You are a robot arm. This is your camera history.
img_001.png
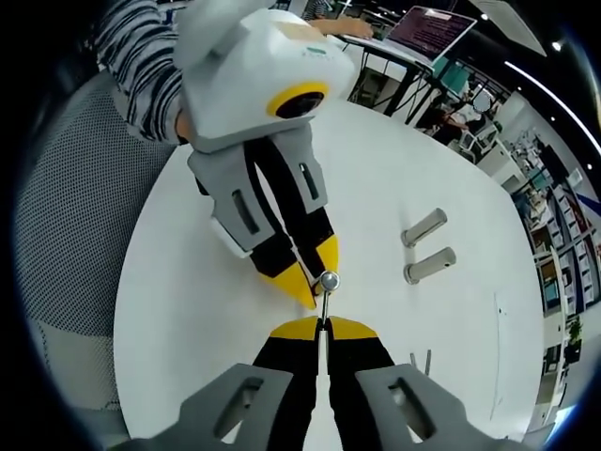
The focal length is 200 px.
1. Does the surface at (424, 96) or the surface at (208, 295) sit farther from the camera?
The surface at (424, 96).
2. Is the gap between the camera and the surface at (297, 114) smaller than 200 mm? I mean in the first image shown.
Yes.
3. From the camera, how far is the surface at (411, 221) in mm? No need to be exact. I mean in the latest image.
~260 mm.
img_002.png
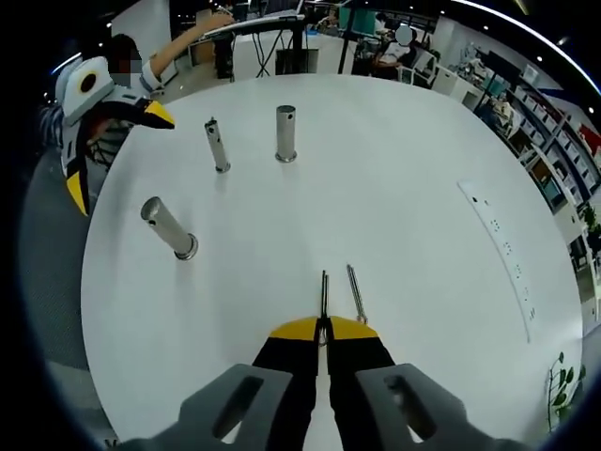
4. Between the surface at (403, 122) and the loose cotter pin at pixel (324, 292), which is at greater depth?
The surface at (403, 122).
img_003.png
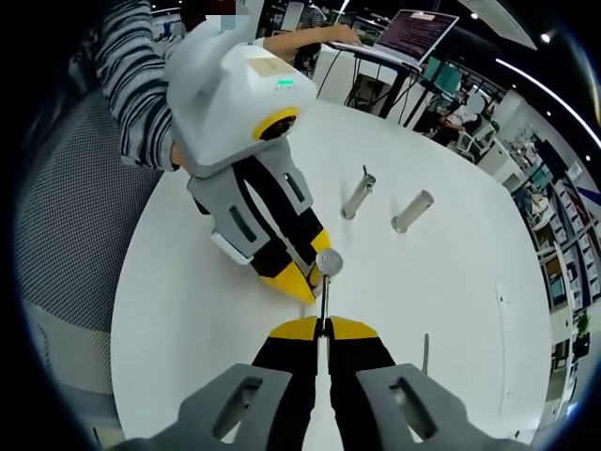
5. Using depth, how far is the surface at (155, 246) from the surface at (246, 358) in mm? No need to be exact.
~144 mm.
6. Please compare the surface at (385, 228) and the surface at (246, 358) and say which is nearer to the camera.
The surface at (246, 358).
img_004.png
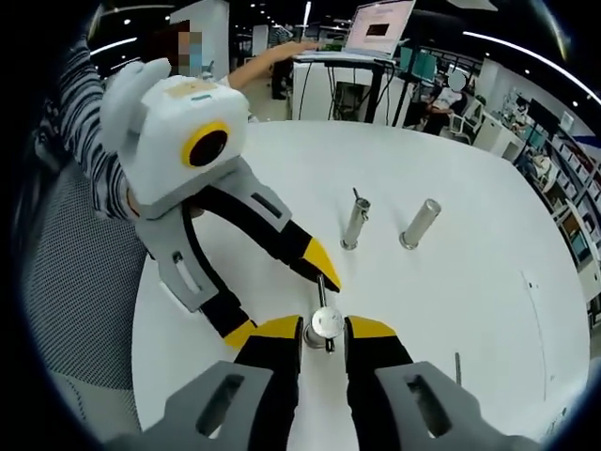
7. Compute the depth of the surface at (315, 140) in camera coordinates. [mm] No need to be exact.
~355 mm.
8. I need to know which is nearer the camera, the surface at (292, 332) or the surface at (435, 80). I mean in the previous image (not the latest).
The surface at (292, 332).
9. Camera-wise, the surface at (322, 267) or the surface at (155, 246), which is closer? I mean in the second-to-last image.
The surface at (322, 267).
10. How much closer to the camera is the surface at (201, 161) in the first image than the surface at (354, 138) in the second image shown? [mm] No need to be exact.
175 mm.
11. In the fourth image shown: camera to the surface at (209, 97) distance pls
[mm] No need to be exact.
~62 mm.
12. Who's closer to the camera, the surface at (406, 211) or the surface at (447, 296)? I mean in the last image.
The surface at (447, 296).
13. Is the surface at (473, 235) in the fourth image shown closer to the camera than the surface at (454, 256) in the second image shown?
No.
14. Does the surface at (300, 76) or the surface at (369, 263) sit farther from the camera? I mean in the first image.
The surface at (369, 263).
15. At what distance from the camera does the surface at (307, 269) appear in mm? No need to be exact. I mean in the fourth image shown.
~148 mm.
